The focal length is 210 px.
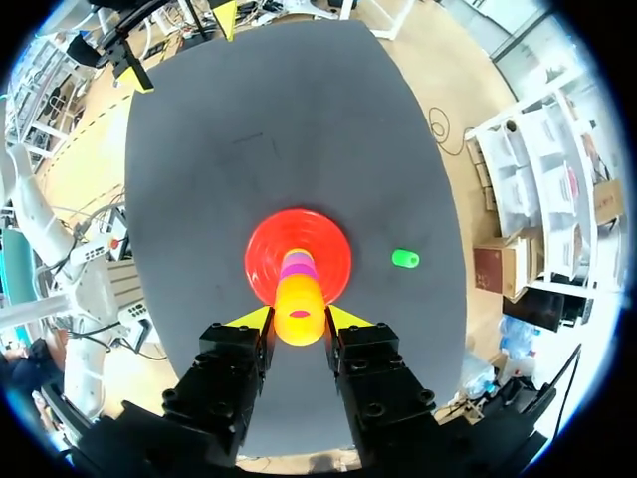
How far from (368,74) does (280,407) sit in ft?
2.45

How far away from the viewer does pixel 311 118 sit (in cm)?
33.9

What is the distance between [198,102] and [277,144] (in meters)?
0.21

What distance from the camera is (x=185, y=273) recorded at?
0.34 metres

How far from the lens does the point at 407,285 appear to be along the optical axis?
0.35m

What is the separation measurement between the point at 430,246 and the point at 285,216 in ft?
0.89

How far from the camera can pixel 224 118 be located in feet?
1.10

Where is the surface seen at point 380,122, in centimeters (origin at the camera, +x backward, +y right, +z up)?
(-34.2, 14.0, 20.7)

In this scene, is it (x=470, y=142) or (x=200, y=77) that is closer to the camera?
(x=200, y=77)

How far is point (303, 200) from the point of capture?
340 mm

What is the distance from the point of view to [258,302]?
338 millimetres

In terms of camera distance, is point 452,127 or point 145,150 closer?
point 145,150

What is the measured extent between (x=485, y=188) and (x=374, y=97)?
4.569 feet

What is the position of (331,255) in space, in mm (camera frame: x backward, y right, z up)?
(-319, 38, -35)

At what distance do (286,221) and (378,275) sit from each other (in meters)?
0.18

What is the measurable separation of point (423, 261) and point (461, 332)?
8.95 inches

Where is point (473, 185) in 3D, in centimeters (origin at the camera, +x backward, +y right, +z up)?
(-110.8, 116.6, 32.8)

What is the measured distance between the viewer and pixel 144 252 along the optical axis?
331 mm

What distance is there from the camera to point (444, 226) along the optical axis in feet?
1.14

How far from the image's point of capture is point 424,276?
0.35m

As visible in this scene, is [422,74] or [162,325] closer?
[162,325]
